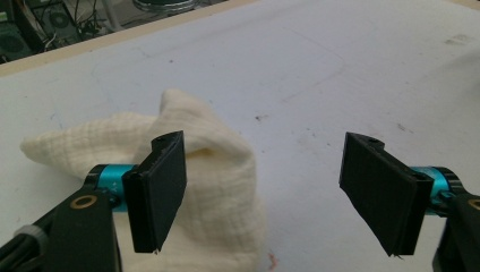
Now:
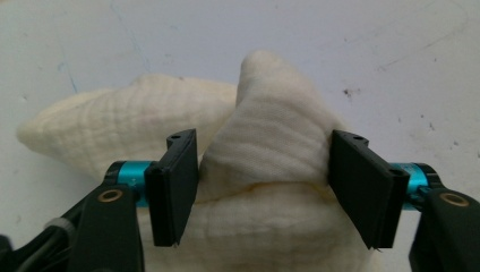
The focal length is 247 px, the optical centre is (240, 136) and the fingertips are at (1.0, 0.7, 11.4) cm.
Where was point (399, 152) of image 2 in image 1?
[290, 153]
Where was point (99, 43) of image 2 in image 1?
[81, 99]
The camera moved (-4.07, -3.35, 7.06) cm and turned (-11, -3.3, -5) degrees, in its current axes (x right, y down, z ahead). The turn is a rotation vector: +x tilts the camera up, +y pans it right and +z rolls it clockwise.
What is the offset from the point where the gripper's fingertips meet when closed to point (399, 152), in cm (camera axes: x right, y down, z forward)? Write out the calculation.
Match in image 1: (290, 153)
Lens distortion: small
Corrected for the turn = (290, 153) rotated by (11, 3.3, 5) degrees = (306, 110)
Shift in x = 306 - 399 = -93 px
Pixels from centre = 306 - 240 = 66 px
Depth = (focal length * move right - pixels from centre * move ahead) / shift = (247 * (-4.07) - 66 * 7.06) / (-93) = (-1005.29 - 465.96) / (-93) = -1471.25 / (-93) = 15.8 cm
Right of the camera = (x - centre x) * depth / focal length = (399 - 240) * 15.8 / 247 = 10.2 cm
Down from the camera = (y - centre y) * depth / focal length = (152 - 136) * 15.8 / 247 = 1.0 cm
From the fingertips = (right, down, depth) - fingertips = (10.2, 1.0, 15.8) - (1.0, 0.7, 11.4) = (9.2, 0.3, 4.4) cm
Would closing now pinch that exact spot? no
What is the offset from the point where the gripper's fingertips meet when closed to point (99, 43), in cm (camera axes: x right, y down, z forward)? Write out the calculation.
Match in image 1: (81, 99)
Lens distortion: small
Corrected for the turn = (81, 99) rotated by (11, 3.3, 5) degrees = (99, 37)
Shift in y = 37 - 43 = -6 px, too small to triangulate
Depth by eye: about 20.6 cm
Right of the camera = (x - centre x) * depth / focal length = (99 - 240) * 20.6 / 247 = -11.8 cm
Down from the camera = (y - centre y) * depth / focal length = (43 - 136) * 20.6 / 247 = -7.8 cm
From the fingertips = (right, down, depth) - fingertips = (-11.8, -7.8, 20.6) - (1.0, 0.7, 11.4) = (-12.8, -8.5, 9.2) cm
Would closing now pinch that exact spot? no
